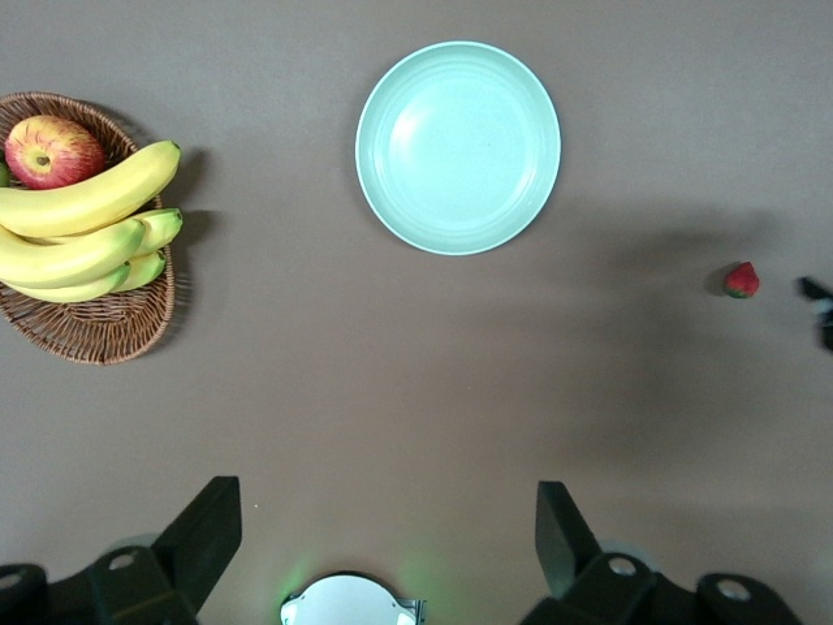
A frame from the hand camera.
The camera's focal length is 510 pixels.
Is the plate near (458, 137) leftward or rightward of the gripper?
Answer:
right
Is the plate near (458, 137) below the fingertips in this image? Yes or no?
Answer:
No
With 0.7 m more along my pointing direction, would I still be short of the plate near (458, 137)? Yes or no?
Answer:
No
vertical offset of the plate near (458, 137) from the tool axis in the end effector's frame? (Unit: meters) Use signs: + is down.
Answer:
-0.212
